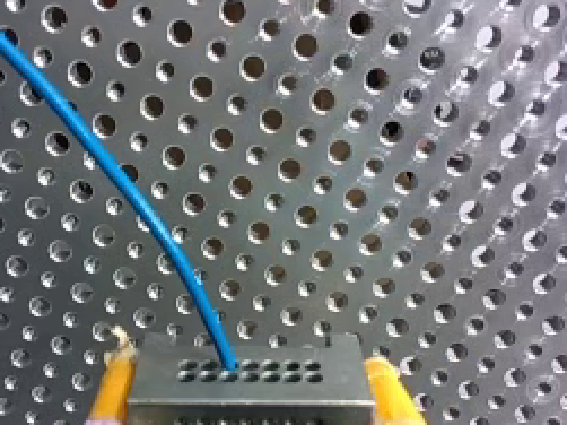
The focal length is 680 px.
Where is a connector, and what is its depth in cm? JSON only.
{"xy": [247, 408], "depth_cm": 11.2}
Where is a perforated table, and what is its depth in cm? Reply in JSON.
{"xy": [495, 213], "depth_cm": 26.4}
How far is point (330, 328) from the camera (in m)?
0.290
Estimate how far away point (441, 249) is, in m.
0.272
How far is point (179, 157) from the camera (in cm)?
26.7
